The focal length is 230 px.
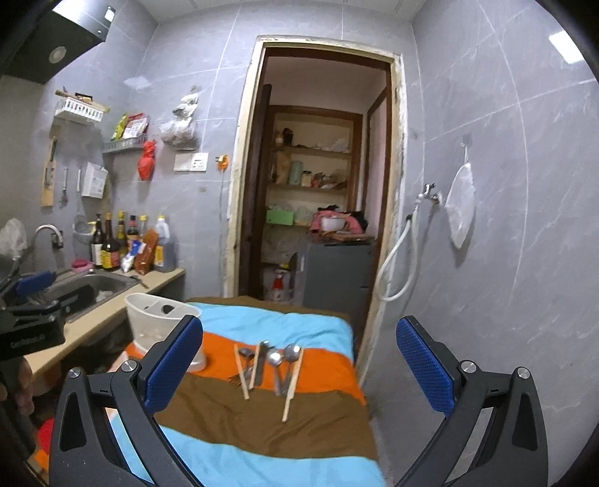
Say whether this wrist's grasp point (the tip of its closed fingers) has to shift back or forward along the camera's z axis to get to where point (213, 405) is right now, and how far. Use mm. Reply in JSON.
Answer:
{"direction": "forward", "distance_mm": 181}

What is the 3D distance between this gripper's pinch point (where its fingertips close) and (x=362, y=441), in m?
0.317

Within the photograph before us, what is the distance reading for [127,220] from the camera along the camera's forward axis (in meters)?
0.969

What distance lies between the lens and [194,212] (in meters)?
0.966

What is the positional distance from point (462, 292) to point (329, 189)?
179.7 centimetres

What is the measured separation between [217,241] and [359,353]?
3.149 feet

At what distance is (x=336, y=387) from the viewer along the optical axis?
40.5 cm

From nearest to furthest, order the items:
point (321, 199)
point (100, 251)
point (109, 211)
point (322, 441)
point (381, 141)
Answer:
1. point (322, 441)
2. point (100, 251)
3. point (109, 211)
4. point (381, 141)
5. point (321, 199)

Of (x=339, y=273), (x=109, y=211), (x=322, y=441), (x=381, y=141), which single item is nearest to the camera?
(x=322, y=441)

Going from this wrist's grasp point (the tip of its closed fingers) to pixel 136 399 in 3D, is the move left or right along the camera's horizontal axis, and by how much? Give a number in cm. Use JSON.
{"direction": "left", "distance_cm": 5.1}

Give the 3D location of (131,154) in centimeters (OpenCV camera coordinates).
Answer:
(-87.8, -50.9, 90.5)

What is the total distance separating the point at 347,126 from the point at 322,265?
1623 millimetres

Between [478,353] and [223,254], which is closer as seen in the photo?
[478,353]

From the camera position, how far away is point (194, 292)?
103.5 cm

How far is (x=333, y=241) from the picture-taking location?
4.739 feet

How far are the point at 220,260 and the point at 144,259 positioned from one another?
361 millimetres

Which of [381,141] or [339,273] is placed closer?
[339,273]

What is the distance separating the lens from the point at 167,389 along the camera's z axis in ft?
0.222

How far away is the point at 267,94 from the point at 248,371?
1792 mm

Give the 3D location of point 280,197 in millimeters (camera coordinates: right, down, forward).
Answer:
(-170, -529, 2267)

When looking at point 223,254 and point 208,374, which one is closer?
point 208,374

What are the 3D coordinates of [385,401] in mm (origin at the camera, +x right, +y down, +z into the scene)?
(464, 788, 952)

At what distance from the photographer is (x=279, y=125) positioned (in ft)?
6.996

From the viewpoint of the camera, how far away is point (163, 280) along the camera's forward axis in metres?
0.841

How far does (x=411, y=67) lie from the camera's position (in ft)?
2.616

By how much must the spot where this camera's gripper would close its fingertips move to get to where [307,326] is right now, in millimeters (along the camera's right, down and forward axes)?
(28, 174, 485)

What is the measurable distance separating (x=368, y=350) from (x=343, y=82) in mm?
2276
